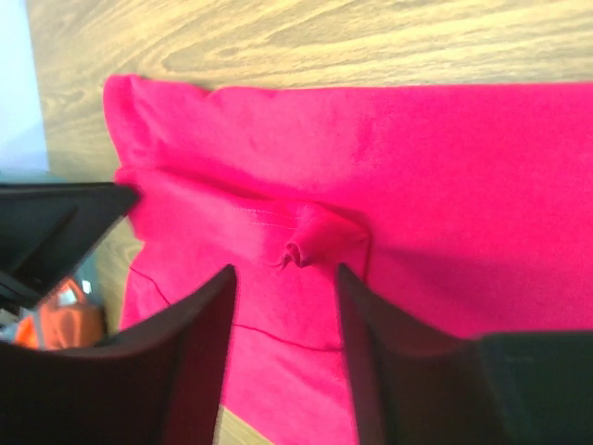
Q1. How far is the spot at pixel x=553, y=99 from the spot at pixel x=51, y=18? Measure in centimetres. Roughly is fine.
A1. Around 51 centimetres.

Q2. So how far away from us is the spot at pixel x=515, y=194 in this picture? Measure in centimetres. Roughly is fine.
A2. Around 12 centimetres.

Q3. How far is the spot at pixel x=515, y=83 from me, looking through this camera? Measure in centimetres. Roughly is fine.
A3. Around 12 centimetres.

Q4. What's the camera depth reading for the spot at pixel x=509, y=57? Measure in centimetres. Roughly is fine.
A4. Around 12 centimetres.

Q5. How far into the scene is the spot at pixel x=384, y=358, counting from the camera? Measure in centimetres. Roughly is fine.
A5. Around 6 centimetres.

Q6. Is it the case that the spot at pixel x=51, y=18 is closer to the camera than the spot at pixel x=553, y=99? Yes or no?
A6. No.

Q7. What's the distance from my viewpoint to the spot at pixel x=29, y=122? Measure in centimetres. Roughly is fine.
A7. Around 51 centimetres.

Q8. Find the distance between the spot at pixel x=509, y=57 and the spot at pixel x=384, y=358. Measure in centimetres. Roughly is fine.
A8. Around 11 centimetres.

